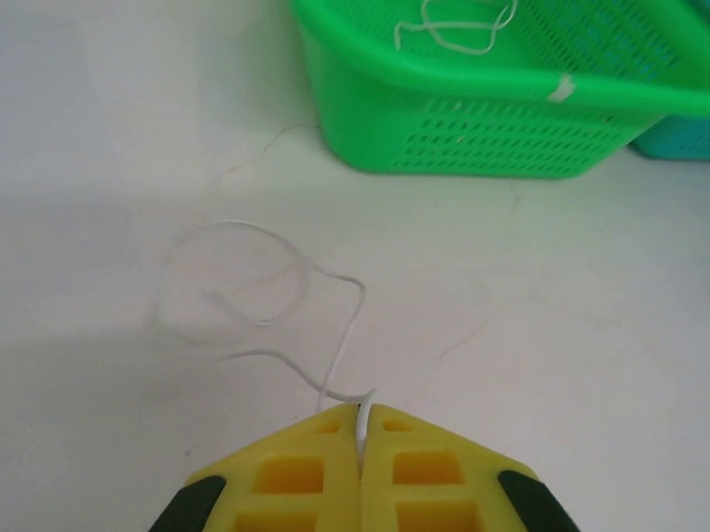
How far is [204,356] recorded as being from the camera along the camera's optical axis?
187 millimetres

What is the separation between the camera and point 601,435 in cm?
21.1

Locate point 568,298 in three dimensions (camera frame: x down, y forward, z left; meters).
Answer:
(0.019, 0.253, -0.124)

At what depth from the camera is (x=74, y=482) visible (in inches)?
6.00

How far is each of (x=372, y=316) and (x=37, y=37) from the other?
0.27 metres

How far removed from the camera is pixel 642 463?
0.682 feet

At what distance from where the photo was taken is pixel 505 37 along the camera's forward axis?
387 millimetres

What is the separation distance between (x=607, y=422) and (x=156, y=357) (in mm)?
215

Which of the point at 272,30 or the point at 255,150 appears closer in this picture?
the point at 255,150

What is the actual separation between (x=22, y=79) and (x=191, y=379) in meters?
0.20

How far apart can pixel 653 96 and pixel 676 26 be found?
4.54 inches

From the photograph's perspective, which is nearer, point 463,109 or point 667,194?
point 463,109

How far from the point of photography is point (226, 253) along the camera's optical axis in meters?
0.22

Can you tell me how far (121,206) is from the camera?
8.53 inches

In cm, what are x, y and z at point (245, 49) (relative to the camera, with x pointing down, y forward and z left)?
(-15.3, 30.6, 7.8)

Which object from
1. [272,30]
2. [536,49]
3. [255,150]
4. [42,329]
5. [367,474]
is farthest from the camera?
[536,49]

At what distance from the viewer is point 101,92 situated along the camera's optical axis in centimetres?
25.3

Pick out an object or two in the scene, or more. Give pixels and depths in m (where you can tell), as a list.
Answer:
- single white cable (362,290)
- green basket (466,133): 0.229 m
- bare desk (577,333): 0.241 m
- beige cable (466,50)
